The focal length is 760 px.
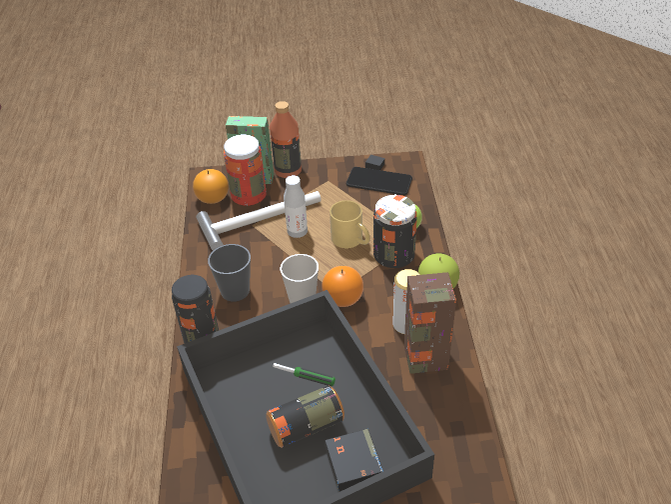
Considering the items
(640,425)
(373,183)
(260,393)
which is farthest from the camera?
(640,425)

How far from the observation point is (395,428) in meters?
1.312

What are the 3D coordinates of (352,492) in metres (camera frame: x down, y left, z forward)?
(0.367, -0.027, 1.161)

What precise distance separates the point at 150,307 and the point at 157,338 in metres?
0.140

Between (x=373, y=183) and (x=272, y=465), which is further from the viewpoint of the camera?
(x=373, y=183)

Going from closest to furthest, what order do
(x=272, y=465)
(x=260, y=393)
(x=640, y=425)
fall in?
1. (x=272, y=465)
2. (x=260, y=393)
3. (x=640, y=425)

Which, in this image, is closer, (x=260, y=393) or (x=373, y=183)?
(x=260, y=393)

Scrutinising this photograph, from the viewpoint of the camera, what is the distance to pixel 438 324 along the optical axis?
1.315 meters

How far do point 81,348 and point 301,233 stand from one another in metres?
1.082

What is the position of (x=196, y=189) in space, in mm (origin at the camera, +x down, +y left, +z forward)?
(-142, 316, 1732)

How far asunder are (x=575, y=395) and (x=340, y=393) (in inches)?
43.15

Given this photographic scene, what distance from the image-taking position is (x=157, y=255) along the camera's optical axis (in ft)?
8.828

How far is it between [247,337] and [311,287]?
0.159 meters

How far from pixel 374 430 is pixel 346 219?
52.7 cm

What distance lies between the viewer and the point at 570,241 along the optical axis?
8.766 ft

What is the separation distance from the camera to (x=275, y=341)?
1.470 m

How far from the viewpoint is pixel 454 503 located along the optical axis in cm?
122.2

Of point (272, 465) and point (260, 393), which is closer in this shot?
point (272, 465)

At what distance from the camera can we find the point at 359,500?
118.7 cm

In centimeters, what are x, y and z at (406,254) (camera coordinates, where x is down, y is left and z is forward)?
(0.5, -14.8, 157.5)

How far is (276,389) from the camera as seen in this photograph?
54.70 inches

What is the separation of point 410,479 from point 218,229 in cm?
72.5

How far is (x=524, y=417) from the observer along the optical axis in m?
2.164
